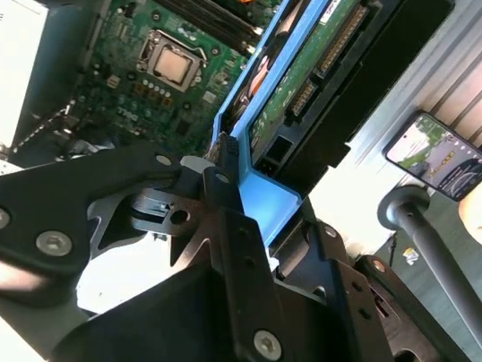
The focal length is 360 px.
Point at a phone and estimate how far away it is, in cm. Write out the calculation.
Pixel: (436, 156)
Edge pixels: (423, 181), (456, 134)
Span in pixels = sqrt((456 - 423)^2 + (181 - 134)^2) = 57 px
True span: about 7.6 cm
Distance from the camera = focal length * true span / span in pixels = 360 * 7.6 / 57 = 48.0 cm
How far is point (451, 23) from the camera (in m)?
0.418
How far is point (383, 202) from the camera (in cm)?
54.5
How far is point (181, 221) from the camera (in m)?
0.111
